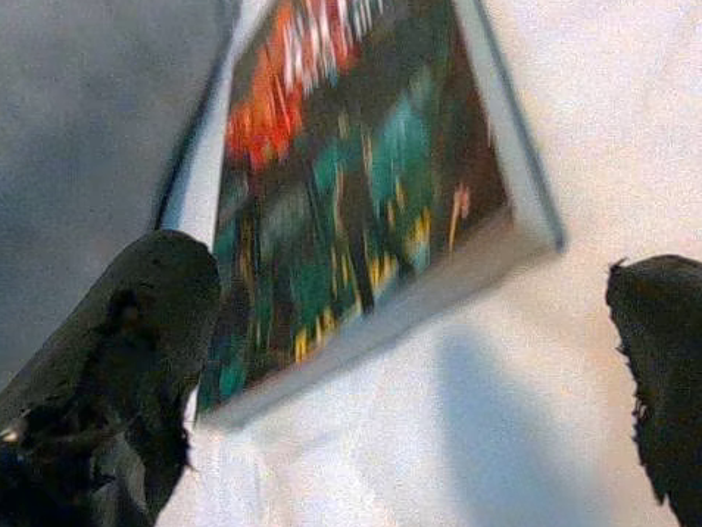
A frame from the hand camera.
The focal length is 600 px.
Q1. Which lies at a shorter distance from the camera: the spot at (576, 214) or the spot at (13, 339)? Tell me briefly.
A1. Pretty sure it's the spot at (576, 214).

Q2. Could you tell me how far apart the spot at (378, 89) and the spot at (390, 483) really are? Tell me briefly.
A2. roughly 11.8 centimetres

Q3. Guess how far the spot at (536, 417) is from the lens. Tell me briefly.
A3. It's roughly 12.7 centimetres from the lens.

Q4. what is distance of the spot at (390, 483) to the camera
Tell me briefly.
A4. 15.5 centimetres from the camera.

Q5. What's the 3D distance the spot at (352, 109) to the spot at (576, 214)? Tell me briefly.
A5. Best guess: 9.6 centimetres.

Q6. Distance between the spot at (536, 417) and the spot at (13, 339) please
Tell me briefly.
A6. 25.6 centimetres or so.

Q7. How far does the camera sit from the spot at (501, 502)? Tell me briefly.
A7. Close to 13.0 centimetres.

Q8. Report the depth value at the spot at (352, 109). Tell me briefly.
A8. It's roughly 20.2 centimetres from the lens.

